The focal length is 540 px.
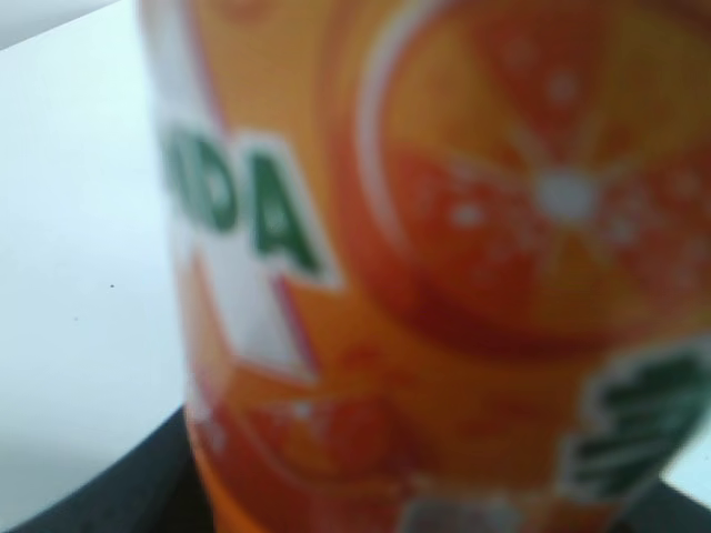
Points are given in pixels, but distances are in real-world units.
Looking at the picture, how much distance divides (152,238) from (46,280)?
0.050m

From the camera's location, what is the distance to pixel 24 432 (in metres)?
0.180

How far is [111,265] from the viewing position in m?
0.249

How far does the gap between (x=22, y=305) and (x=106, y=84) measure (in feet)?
0.766

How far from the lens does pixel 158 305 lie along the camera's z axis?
232 mm

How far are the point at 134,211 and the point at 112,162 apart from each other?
5.4cm

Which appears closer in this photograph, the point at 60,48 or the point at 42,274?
the point at 42,274

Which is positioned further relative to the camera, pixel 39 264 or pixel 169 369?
pixel 39 264

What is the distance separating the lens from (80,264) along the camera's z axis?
0.248 m

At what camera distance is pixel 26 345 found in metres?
0.209

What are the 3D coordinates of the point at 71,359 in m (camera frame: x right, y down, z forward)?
(-0.106, 0.041, 0.206)

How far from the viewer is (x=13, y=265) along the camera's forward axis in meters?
0.242

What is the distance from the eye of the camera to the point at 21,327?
0.215m

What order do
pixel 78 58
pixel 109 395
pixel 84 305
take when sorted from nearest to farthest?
1. pixel 109 395
2. pixel 84 305
3. pixel 78 58

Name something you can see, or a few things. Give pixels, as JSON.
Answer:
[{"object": "label", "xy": [444, 279]}]

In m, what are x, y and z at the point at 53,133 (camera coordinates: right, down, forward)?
(-0.186, -0.071, 0.340)

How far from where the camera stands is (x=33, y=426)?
182 millimetres

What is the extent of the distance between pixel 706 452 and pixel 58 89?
1.408ft
